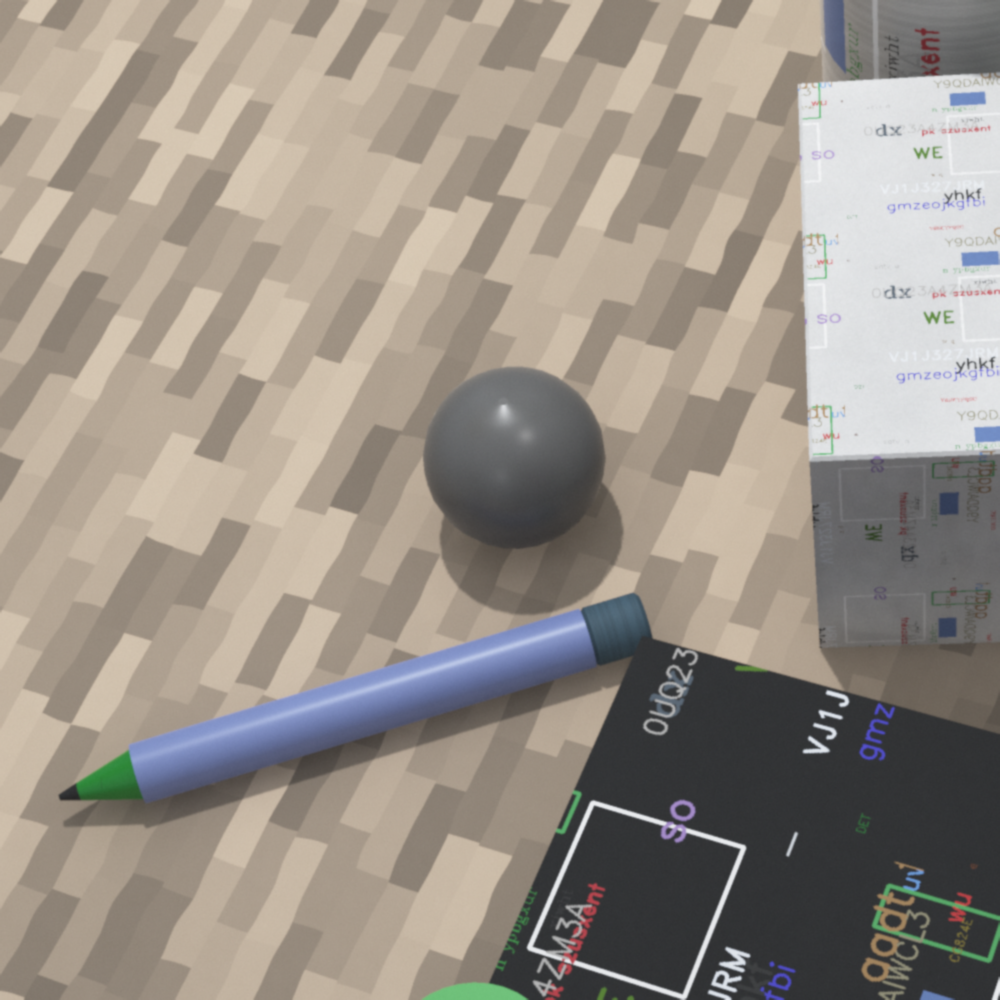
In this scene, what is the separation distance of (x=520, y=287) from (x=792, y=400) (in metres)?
0.084

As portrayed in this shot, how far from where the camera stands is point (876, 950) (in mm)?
601

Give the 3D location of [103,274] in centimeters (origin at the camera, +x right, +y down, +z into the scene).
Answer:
(-11.1, -6.3, 77.6)

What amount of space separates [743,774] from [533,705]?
6.6 cm

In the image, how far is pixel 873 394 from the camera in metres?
0.622

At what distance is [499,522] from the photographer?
677 mm

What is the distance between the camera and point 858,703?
2.094 feet

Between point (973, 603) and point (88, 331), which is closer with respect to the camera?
point (973, 603)

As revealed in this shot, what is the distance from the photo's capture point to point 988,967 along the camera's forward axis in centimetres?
59.6

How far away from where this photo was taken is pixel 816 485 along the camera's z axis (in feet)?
2.038

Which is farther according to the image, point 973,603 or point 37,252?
point 37,252

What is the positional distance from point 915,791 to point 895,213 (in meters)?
0.135

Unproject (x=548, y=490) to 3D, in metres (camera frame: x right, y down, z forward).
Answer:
(0.012, -0.002, 0.673)

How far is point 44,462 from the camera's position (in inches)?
29.11

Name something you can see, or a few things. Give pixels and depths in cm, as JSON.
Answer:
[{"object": "marker", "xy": [370, 703], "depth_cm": 66.6}]

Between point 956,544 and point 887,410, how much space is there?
0.040 meters

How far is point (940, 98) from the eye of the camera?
0.672 metres

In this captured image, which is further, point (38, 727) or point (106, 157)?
point (106, 157)
